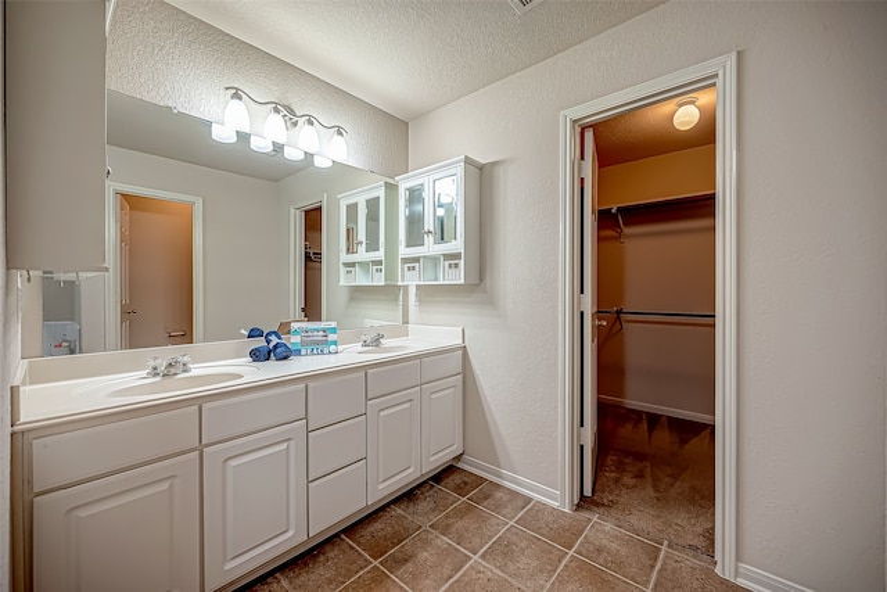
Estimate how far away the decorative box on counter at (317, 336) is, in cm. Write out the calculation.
Endpoints: (289, 338), (338, 338)
Physical size ≈ 26.7 cm
Apparent size = 338 − 289 = 49 px
Focal length ≈ 360 px
Distance = focal length × physical size / apparent size = 360 × 26.7 / 49 = 196.2 cm
